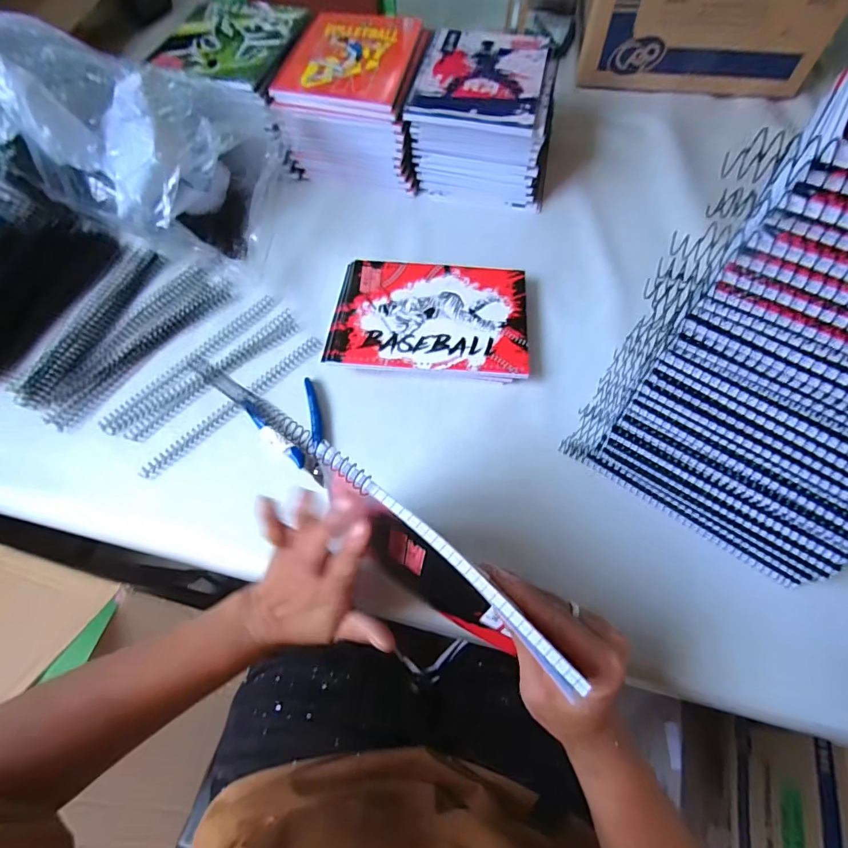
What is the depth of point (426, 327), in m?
0.493
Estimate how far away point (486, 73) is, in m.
0.550
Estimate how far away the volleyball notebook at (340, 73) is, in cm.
57.1
